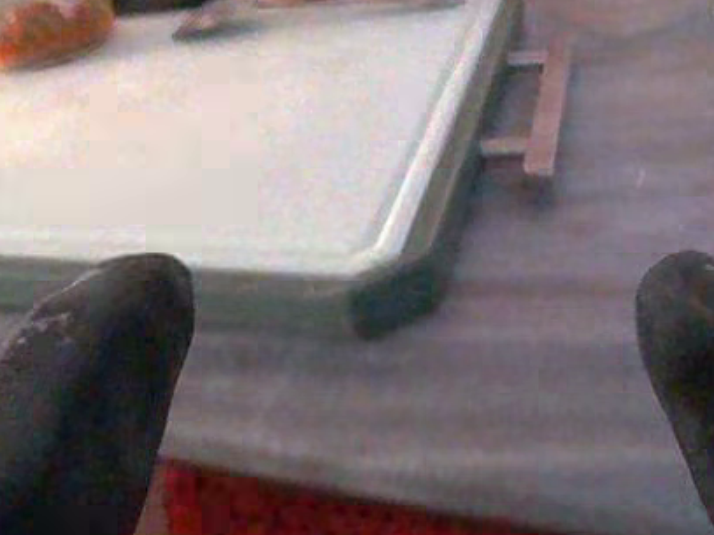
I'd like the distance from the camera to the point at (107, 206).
288 millimeters.
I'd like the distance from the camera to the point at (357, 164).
277 millimeters.
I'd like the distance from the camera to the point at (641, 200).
255 millimeters.
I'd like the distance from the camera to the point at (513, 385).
201 millimeters.
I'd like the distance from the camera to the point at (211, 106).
354 millimeters.
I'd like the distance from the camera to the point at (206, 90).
372 millimeters.
